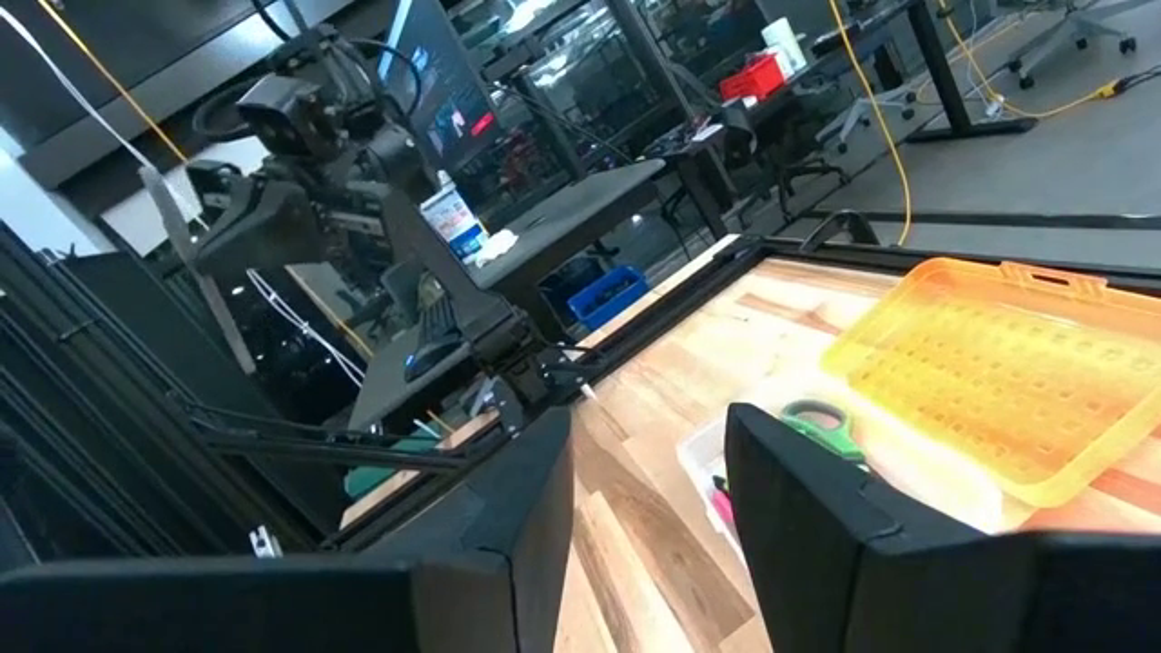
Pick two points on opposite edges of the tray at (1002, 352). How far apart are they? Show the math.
Real size: about 13.1 cm
Edges: (953, 446), (1067, 274)
Apparent size = sqrt((1067 - 953)^2 + (446 - 274)^2) = 206 px
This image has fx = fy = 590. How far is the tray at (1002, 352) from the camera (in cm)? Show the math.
Depth = focal length * real size / apparent size = 590 * 13.1 / 206 = 37.5 cm
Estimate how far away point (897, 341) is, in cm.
47.3
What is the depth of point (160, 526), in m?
2.482
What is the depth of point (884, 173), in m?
3.141
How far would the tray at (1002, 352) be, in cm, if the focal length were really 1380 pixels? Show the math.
Depth = focal length * real size / apparent size = 1380 * 13.1 / 206 = 87.8 cm
